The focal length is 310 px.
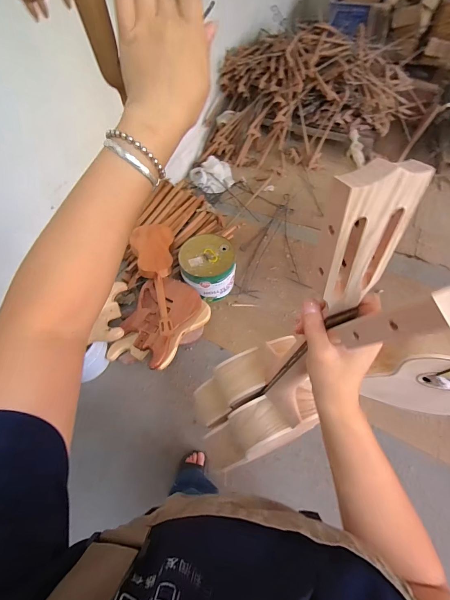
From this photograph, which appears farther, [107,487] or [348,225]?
[107,487]

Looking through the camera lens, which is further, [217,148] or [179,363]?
[217,148]

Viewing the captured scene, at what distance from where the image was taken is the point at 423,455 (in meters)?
1.157

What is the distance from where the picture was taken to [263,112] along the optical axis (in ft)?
6.934

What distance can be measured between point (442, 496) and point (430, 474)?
0.075 metres

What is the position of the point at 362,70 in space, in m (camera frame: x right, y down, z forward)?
(0.871, -1.470, 2.023)

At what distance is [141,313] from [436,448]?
1.377 meters

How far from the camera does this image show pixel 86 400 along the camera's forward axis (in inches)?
53.16

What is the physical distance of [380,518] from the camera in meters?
0.302

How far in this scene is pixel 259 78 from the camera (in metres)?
2.007

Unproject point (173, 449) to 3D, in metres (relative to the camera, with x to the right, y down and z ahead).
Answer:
(-0.239, 0.681, 1.374)

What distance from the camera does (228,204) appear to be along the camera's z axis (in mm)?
2056

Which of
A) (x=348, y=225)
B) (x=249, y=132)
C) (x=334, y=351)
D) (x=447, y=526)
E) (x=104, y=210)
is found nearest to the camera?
(x=348, y=225)

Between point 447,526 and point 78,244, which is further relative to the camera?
point 447,526

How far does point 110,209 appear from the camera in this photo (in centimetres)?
24.1

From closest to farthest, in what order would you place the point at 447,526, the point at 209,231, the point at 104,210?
1. the point at 104,210
2. the point at 447,526
3. the point at 209,231

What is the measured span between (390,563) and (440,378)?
11.68 inches

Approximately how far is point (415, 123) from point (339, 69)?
69.5cm

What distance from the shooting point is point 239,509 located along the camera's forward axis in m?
0.243

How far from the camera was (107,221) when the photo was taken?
0.241m

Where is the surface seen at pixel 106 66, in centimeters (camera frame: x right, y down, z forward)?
(-11.6, -22.5, 29.1)

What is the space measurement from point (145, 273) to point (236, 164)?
114.5 cm

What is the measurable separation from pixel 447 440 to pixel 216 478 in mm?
926
